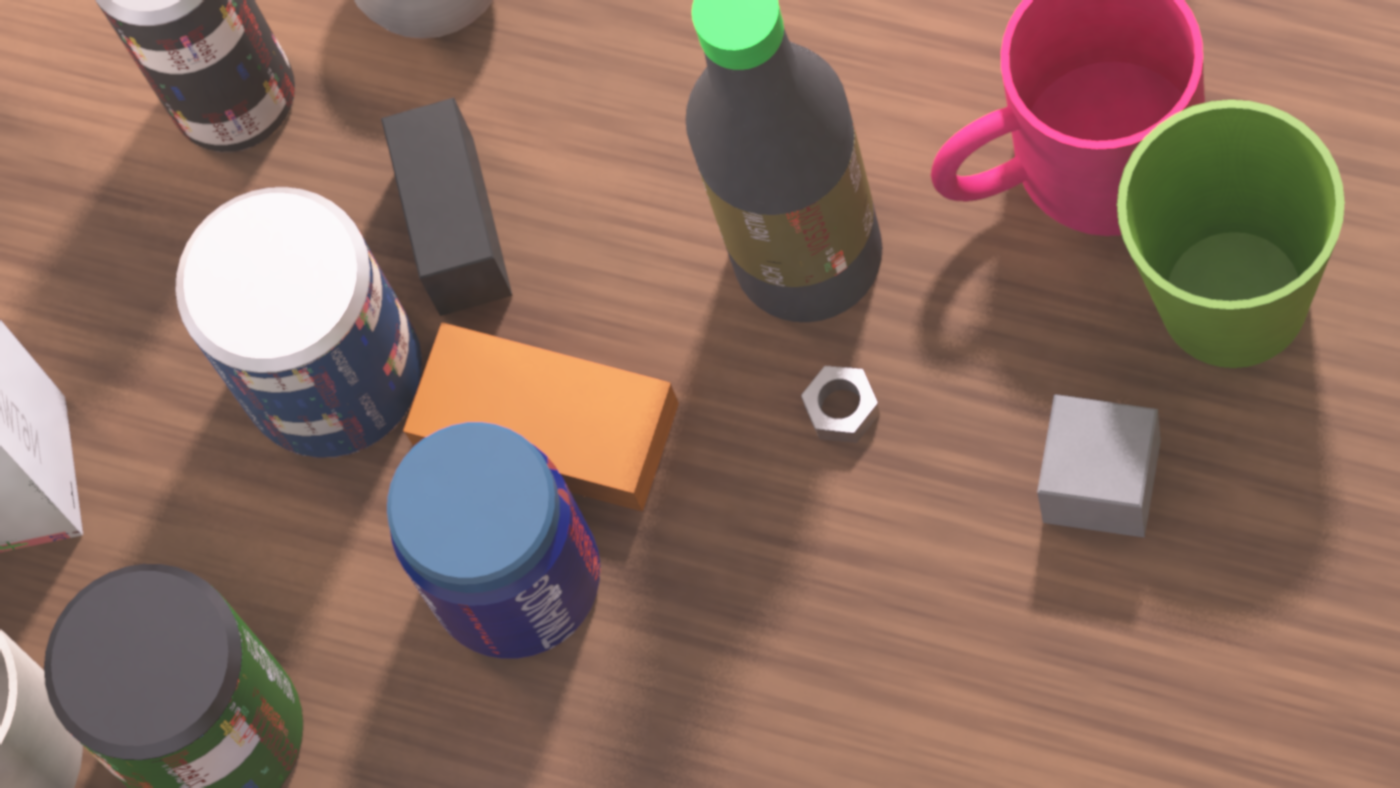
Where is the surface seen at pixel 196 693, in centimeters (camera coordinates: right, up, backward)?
(-18.2, -10.8, -150.6)

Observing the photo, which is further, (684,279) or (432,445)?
(684,279)

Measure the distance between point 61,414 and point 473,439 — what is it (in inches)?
8.27

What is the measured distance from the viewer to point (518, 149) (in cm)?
168.1

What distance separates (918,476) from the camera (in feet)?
5.29

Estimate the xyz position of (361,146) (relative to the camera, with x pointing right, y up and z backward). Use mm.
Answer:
(-137, 100, -1690)

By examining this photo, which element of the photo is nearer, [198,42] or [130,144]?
[198,42]

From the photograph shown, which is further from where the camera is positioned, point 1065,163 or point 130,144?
point 130,144

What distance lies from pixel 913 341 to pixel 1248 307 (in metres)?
0.17

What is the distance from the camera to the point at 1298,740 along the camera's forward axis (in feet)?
5.11

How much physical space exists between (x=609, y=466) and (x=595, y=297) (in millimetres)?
83

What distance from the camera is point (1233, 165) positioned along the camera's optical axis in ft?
5.17

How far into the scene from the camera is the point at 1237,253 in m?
1.62

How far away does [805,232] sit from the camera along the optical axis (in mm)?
1552

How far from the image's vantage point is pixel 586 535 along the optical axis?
62.26 inches

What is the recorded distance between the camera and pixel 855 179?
61.12 inches

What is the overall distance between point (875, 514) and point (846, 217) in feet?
0.40
